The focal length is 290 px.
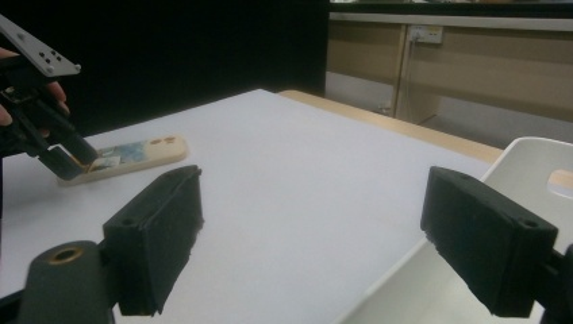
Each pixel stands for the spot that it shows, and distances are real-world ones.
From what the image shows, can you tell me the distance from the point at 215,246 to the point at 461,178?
24.1cm

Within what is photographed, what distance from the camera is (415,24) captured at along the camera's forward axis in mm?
1556

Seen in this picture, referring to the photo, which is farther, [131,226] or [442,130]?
[442,130]

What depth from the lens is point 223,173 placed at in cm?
39.9

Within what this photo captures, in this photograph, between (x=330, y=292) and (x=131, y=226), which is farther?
(x=330, y=292)

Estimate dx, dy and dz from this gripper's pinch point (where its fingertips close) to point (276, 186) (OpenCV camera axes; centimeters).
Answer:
(-2.1, 2.4, 25.3)

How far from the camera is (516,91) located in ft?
4.450

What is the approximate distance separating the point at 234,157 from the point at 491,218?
1.269ft

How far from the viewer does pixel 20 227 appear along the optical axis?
315 mm

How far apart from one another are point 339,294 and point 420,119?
2079 mm

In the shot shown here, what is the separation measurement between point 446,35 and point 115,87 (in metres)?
1.513

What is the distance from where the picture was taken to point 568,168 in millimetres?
228

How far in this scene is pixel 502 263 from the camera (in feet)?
0.221

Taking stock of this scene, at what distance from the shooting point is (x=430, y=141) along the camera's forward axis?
492 mm

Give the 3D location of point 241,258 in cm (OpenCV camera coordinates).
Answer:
(-4.1, 8.8, 26.7)

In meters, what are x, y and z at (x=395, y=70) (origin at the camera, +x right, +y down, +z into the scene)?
(0.646, -0.543, 1.737)

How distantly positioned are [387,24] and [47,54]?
5.700ft

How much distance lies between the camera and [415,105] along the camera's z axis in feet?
6.304

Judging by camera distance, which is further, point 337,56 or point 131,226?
point 337,56

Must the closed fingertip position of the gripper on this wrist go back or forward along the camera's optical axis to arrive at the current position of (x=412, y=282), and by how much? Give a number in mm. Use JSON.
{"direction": "forward", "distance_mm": 49}

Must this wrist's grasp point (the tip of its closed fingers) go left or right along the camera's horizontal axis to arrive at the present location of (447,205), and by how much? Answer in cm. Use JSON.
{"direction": "right", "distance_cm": 3.9}

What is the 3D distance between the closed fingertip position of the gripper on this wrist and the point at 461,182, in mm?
50

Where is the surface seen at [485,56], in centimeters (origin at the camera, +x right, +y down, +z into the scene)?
(95.5, -50.9, 139.5)

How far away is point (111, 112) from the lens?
863mm

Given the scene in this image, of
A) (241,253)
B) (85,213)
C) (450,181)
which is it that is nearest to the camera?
(450,181)

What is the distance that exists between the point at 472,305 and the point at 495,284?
18.6cm

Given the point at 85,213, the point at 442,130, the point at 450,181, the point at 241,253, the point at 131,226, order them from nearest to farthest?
the point at 131,226 → the point at 450,181 → the point at 241,253 → the point at 85,213 → the point at 442,130
